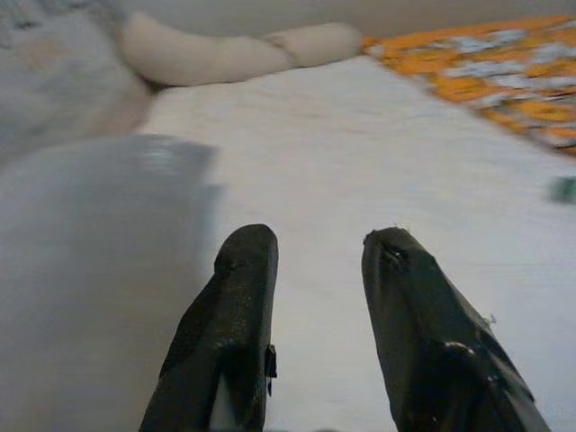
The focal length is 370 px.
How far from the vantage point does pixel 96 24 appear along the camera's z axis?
3.084 feet

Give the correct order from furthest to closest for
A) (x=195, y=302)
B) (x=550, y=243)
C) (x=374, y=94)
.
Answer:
(x=374, y=94)
(x=550, y=243)
(x=195, y=302)

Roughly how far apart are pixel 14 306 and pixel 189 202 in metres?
0.167

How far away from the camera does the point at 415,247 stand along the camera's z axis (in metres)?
0.082

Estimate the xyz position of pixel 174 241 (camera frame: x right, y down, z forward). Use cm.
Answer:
(-9.9, 1.9, 31.6)

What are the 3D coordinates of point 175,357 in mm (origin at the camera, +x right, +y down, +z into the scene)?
(-19, 23, 61)

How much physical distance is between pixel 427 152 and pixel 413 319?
633 millimetres

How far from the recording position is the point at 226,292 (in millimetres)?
70

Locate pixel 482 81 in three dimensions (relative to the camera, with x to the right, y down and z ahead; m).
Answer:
(0.453, -0.325, 0.877)

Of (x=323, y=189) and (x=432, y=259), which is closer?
(x=432, y=259)

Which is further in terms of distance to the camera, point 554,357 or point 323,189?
point 323,189

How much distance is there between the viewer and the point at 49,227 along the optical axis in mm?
283

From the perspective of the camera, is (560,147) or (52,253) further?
(560,147)

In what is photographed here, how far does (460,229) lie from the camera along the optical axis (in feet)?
1.540

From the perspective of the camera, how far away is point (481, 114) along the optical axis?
74.6cm

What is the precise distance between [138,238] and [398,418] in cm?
26.6

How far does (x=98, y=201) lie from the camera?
12.47 inches

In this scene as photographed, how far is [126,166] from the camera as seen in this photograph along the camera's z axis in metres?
0.375

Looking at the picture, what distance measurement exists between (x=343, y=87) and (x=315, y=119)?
0.680ft

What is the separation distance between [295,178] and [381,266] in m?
0.540

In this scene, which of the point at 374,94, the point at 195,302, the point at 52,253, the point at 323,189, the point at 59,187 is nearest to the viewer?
the point at 195,302

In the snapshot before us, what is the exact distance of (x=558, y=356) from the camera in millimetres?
330

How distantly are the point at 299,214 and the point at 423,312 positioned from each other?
18.48 inches
